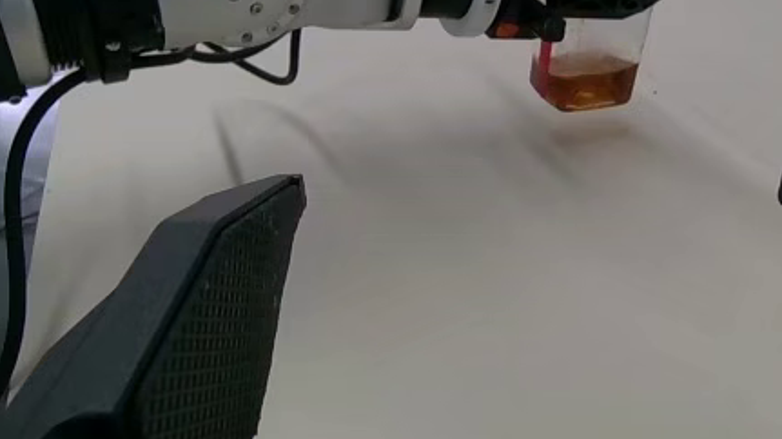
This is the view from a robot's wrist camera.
[request] Is the drink neither left of the centre nor in the exact middle of the photo?
[reply] Yes
[request] The drink should sit in the middle of the final image. Trimming is not allowed, only adding canvas: which side, left or right?
[reply] Right
